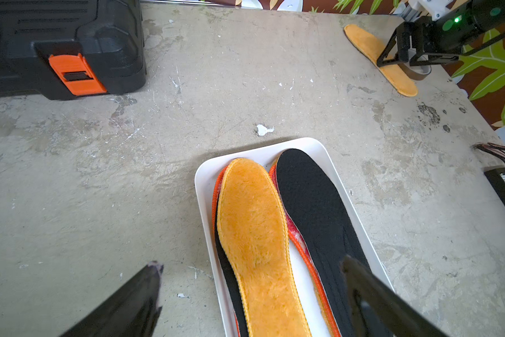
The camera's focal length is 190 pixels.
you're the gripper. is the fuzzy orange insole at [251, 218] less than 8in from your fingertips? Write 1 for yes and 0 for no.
1

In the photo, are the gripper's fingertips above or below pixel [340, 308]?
above

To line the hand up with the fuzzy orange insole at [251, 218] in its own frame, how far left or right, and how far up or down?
left 0.2in and down 2.5in

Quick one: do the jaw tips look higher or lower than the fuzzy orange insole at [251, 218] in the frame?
lower

